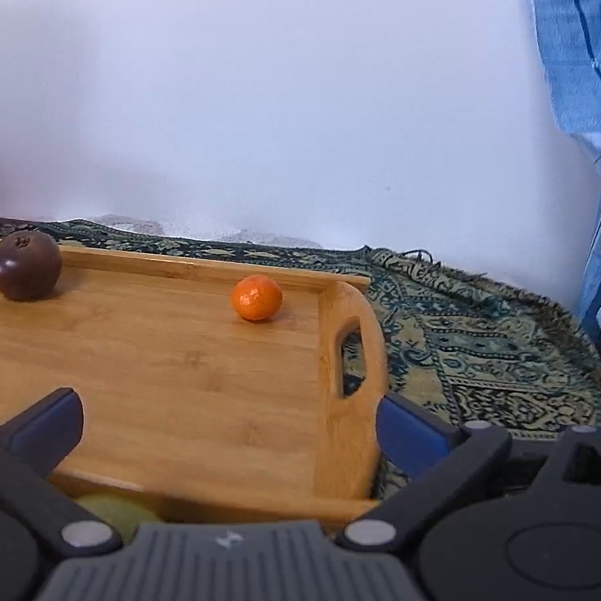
Jaw opening for the small orange at pixel column 256, row 298? I need it in cm. Tell me briefly. 3.6cm, roughly.
What's the depth to the wooden tray at pixel column 216, row 416? I need it in cm. Tell me briefly. 26.9cm from the camera.
what depth is the small orange at pixel column 256, row 298 at
I need it in cm. Tell me briefly. Depth: 35.4cm.
